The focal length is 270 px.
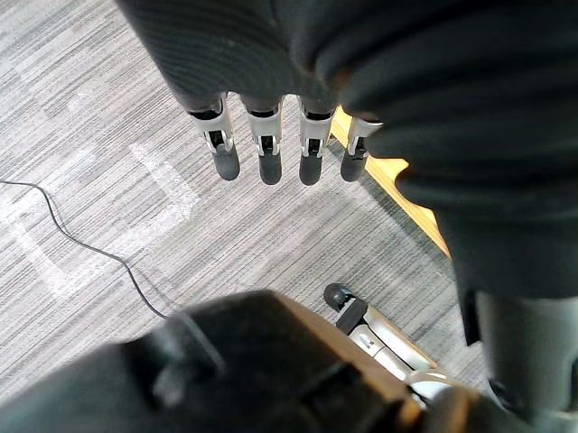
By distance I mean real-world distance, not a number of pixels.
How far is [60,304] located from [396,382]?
820 mm

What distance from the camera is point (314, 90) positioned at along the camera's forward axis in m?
0.081

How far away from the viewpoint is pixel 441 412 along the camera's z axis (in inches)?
3.91

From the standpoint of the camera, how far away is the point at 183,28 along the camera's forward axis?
0.180 feet

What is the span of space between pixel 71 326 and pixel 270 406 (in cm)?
76.7

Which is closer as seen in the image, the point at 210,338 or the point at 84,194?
the point at 210,338

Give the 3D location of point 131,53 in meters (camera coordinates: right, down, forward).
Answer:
(-0.500, -0.518, 0.830)

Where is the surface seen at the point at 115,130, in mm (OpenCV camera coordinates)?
(-506, -262, 765)

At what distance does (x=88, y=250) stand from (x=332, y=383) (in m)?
0.782

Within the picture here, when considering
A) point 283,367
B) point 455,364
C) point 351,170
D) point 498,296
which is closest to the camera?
point 498,296

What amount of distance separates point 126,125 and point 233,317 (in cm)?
83.8

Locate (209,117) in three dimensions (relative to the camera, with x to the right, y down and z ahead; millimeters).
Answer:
(-42, -51, 132)

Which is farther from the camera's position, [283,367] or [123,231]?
[123,231]

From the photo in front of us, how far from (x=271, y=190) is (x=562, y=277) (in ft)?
2.092

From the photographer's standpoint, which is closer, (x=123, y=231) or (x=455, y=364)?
(x=455, y=364)

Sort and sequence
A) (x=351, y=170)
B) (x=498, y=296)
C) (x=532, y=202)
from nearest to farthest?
1. (x=532, y=202)
2. (x=498, y=296)
3. (x=351, y=170)

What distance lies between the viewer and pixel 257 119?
14.2 cm

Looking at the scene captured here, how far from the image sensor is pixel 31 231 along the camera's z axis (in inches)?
27.69

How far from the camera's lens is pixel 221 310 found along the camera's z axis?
0.134 meters

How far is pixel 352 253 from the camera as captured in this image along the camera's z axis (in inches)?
24.78

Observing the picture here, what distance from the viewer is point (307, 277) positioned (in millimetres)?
626

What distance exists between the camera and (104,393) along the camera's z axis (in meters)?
0.075

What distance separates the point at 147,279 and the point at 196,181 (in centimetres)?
26.6
